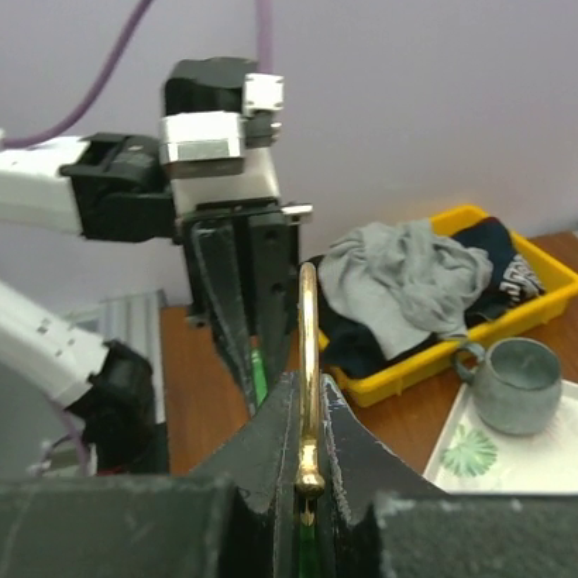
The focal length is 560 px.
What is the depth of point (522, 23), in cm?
73.2
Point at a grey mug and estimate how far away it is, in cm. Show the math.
Location: (516, 377)
Edge pixels: (507, 339), (507, 433)
Size in the image = 433 - 339 = 94 px
Actual size: about 10.7 cm
Depth = focal length * actual size / size in the image = 560 * 10.7 / 94 = 63.7 cm
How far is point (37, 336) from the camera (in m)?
0.51
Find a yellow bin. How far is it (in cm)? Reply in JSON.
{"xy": [563, 282], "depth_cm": 77.4}
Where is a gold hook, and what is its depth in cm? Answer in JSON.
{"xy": [309, 395], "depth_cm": 12.0}
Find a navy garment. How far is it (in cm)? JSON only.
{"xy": [353, 350], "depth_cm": 65.8}
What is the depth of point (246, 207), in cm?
32.3
